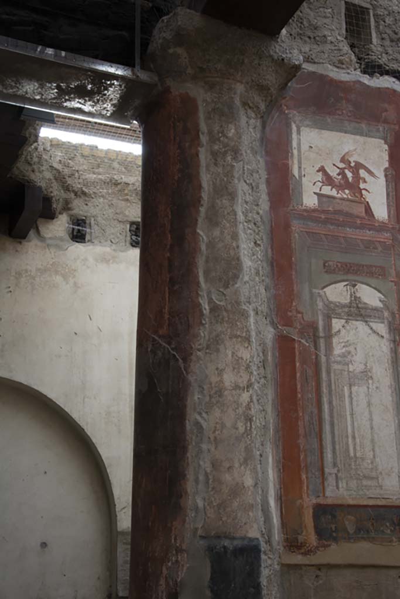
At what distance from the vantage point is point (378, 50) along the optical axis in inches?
131

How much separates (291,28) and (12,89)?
1192 mm

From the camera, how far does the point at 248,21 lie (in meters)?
2.93

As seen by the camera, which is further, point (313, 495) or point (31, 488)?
point (31, 488)

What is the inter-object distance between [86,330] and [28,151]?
1.52 m

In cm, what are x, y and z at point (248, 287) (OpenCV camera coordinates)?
(17, -4, 269)

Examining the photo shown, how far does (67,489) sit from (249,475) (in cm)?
368

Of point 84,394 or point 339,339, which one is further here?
point 84,394

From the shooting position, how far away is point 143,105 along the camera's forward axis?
3004 mm

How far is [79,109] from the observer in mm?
3076

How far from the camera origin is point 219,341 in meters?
2.58

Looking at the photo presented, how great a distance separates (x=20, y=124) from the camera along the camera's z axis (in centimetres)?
505

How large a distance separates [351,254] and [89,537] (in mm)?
3753

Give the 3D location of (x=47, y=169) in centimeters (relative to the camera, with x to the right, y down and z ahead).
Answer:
(-127, -108, 634)

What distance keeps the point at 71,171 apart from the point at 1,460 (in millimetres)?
2489

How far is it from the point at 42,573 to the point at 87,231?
2748mm

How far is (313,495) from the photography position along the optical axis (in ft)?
8.70

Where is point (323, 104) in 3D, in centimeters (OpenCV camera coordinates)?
(52, -81, 318)

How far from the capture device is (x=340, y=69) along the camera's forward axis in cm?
325

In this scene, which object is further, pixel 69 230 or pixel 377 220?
pixel 69 230

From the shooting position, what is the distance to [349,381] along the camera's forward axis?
9.29 ft
